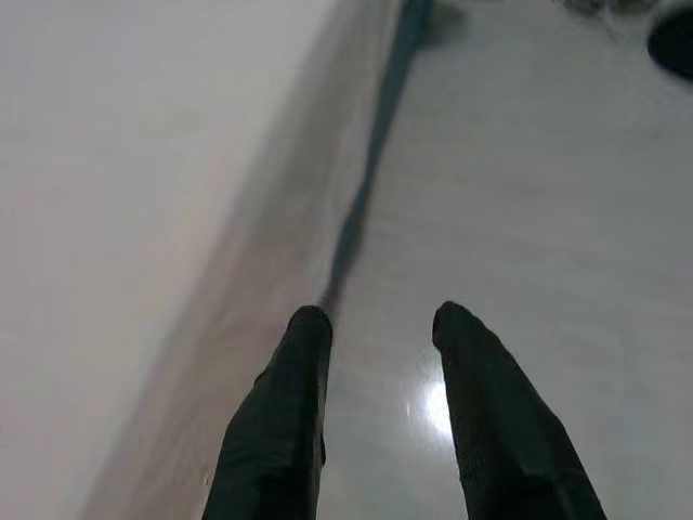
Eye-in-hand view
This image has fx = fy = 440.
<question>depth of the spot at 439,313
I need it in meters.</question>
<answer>About 0.108 meters from the camera.</answer>
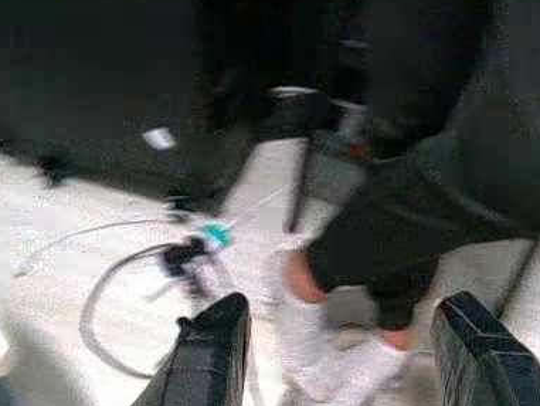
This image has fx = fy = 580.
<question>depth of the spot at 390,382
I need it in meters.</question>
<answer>About 0.785 meters from the camera.</answer>
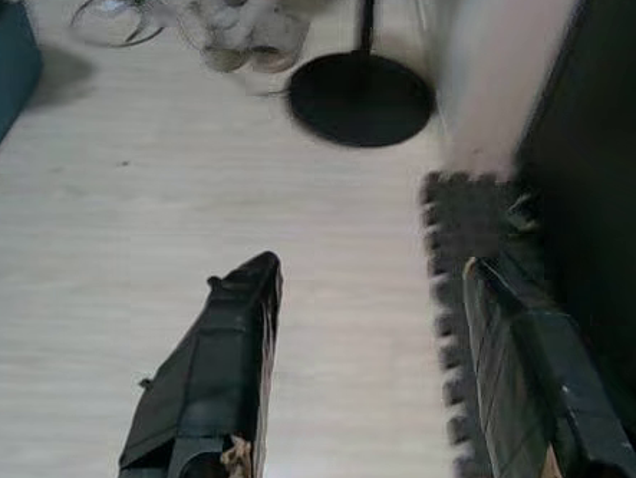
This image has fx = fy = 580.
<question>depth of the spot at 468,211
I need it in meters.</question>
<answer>About 1.039 meters from the camera.</answer>
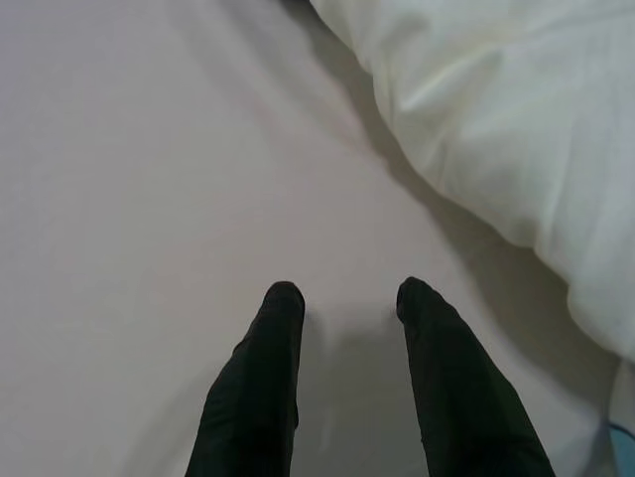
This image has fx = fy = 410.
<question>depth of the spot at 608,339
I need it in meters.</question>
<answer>About 0.118 meters from the camera.</answer>
